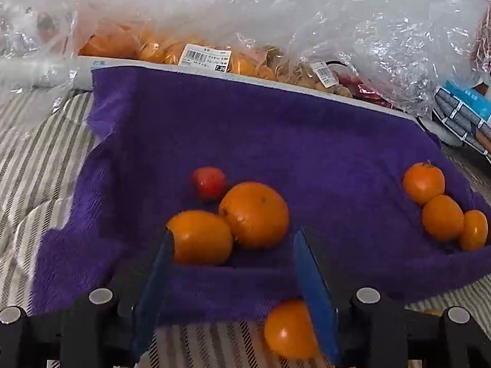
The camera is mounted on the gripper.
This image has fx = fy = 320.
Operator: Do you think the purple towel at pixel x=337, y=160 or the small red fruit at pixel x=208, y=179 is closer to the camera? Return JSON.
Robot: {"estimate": "small red fruit"}
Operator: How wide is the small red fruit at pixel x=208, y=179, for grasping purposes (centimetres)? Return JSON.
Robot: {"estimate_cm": 2.1}
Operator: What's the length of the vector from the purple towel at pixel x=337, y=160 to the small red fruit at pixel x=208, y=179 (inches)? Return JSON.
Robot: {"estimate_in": 5.5}
